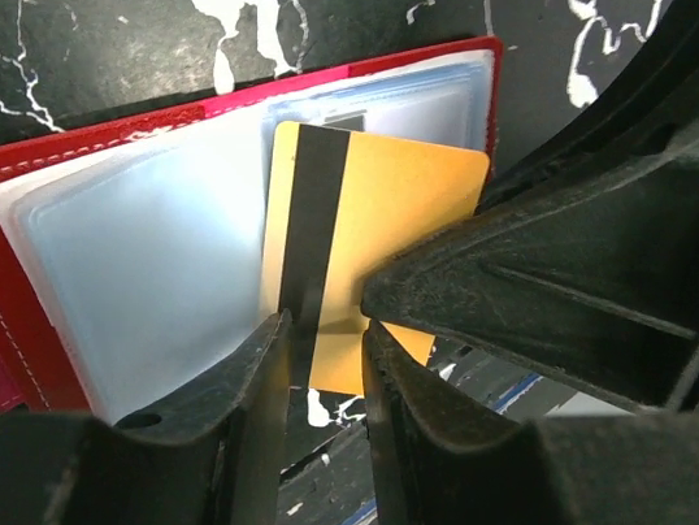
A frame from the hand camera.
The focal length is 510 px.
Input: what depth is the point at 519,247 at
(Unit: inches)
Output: 4.9
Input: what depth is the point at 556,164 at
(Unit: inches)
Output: 5.1
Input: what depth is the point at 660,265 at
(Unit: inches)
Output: 4.7
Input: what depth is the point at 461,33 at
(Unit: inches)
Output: 6.2
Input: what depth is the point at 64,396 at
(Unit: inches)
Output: 4.9
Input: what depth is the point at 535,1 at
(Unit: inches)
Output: 6.8
